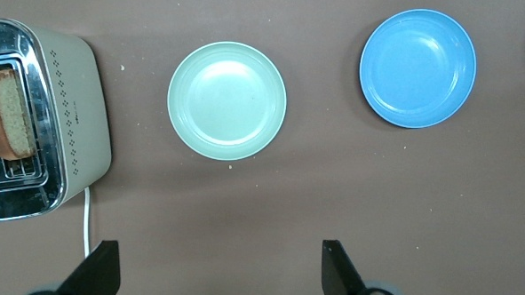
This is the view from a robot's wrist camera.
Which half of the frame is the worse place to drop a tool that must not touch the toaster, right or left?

Left

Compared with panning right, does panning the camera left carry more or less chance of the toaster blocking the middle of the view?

More

